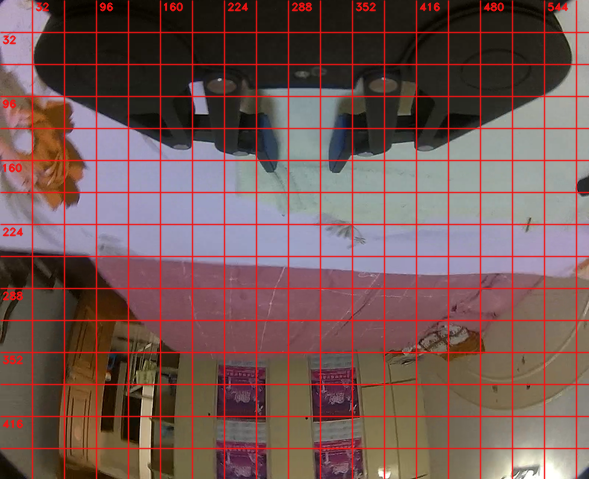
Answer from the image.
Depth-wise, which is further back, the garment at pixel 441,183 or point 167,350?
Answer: Point 167,350.
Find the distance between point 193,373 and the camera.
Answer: 1.93 m.
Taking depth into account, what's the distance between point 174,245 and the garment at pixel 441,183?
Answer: 0.22 m.
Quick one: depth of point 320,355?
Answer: 2.13 m.
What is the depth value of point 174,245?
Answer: 0.23 m.
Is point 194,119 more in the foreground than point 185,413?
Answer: Yes.
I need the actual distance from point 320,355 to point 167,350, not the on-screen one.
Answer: 1.49 m.
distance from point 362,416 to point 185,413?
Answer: 1.42 m.
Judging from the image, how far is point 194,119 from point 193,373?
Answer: 2.38 m.
